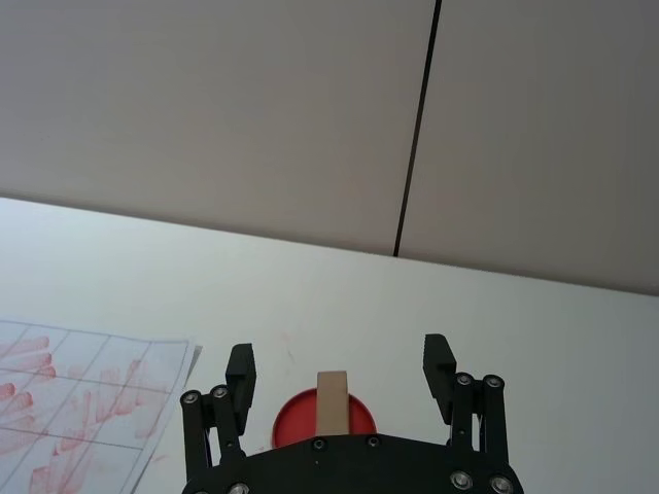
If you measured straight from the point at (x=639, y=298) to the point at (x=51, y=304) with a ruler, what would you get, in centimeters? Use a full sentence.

The Euclidean distance from the point at (x=639, y=298) to the point at (x=51, y=304) measures 50.1cm.

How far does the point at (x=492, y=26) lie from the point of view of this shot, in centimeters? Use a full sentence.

From the viewpoint of this photo, the point at (x=492, y=26) is 27.6cm away.

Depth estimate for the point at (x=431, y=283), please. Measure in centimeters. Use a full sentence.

The point at (x=431, y=283) appears at a camera distance of 36.2cm.

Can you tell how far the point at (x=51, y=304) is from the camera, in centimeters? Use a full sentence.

The point at (x=51, y=304) is at a depth of 33.1cm.

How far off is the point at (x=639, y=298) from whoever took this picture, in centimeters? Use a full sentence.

Relative to the camera, the point at (x=639, y=298) sits at a depth of 35.2cm.

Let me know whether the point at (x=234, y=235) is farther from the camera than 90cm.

Nope.

